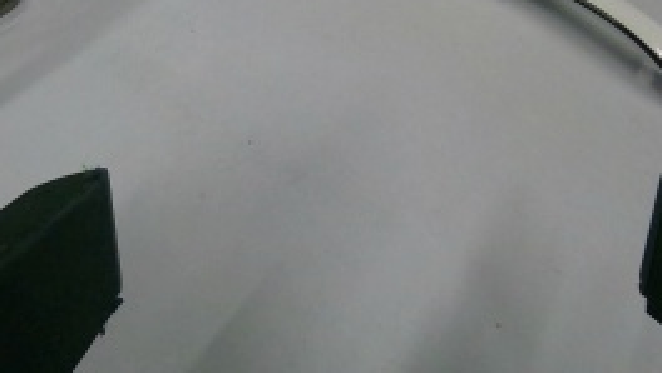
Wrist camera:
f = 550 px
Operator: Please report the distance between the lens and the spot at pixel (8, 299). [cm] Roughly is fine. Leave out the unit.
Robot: 6
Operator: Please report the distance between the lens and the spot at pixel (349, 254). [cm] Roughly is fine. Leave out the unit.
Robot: 14
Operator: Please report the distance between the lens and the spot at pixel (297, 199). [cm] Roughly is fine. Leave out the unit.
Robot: 15
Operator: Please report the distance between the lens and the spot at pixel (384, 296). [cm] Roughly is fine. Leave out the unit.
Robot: 13
